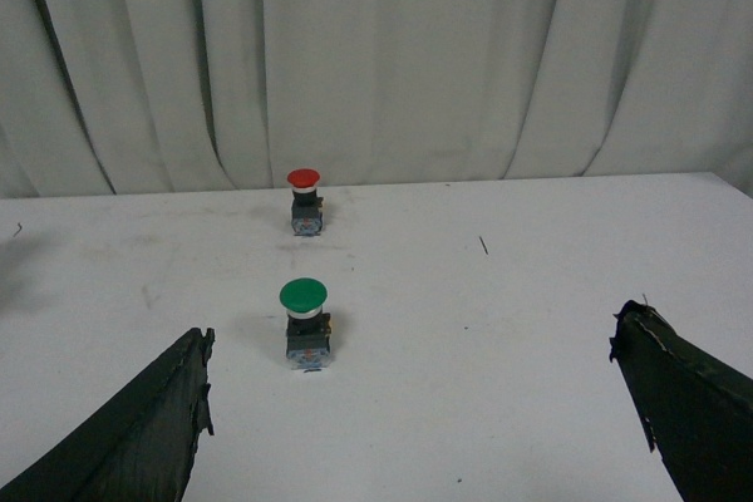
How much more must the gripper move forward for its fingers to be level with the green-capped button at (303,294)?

Around 23.7 centimetres forward.

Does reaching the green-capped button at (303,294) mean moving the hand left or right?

I'm going with left.

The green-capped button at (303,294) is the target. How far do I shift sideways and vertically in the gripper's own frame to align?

Shift 4.8 centimetres left and 18.1 centimetres down.

